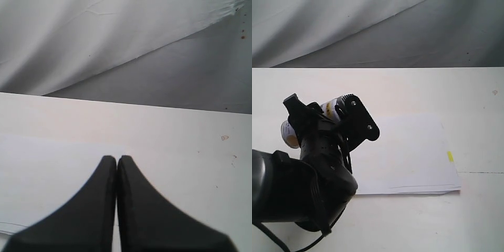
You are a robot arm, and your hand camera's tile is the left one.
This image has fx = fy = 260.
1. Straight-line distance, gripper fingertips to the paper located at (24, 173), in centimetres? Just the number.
37.0
